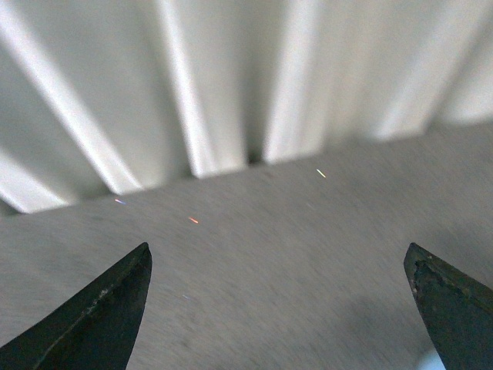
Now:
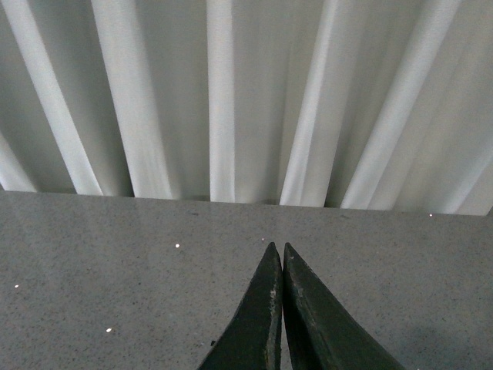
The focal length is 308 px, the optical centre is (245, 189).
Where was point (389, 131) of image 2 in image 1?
[295, 79]
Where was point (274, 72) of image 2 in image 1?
[121, 30]
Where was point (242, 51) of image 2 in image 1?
[48, 18]
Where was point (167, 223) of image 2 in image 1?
[68, 239]
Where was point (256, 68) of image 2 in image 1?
[88, 35]
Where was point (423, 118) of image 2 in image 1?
[335, 50]
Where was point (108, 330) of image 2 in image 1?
out of view
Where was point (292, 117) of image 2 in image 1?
[171, 81]
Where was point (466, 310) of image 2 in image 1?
[397, 266]
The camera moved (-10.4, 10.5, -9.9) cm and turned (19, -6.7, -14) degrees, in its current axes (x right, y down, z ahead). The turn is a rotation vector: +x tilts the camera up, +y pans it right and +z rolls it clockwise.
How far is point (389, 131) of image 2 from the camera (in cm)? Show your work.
Same point in image 1: (295, 79)
Lens distortion: small
With the camera's turn undone = (295, 79) rotated by (-19, 6.7, 14) degrees = (342, 202)
Parallax in y = 202 - 131 = 71 px
Pixels from centre = 202 - 189 = 13 px
Depth = (focal length * move down - pixels from centre * move ahead) / parallax = (308 * 10.5 - 13 * (-9.9)) / 71 = (3234 - (-128.7)) / 71 = 3362.7 / 71 = 47.4 cm
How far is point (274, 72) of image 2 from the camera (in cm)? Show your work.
Same point in image 1: (121, 30)
Lens distortion: small
With the camera's turn undone = (121, 30) rotated by (-19, 6.7, 14) degrees = (197, 129)
Parallax in x = 197 - 274 = -77 px
Pixels from centre = 197 - 245 = -48 px
Depth = (focal length * move right - pixels from centre * move ahead) / parallax = (308 * (-10.4) - (-48) * (-9.9)) / (-77) = (-3203.2 - 475.2) / (-77) = -3678.4 / (-77) = 47.8 cm
